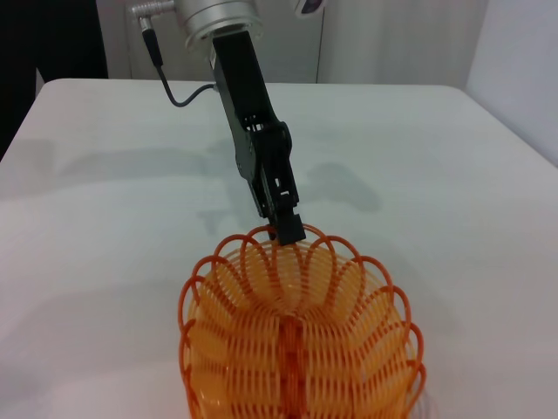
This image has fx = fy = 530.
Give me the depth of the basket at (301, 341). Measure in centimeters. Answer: About 32.6 centimeters.
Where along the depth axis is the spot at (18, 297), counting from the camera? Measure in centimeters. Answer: About 37.5 centimeters.
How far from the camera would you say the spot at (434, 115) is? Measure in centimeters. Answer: About 73.0 centimeters.
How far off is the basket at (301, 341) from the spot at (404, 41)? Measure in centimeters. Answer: About 82.6 centimeters.
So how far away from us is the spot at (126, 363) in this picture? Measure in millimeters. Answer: About 336 millimeters.
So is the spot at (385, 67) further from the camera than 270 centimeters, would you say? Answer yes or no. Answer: No.
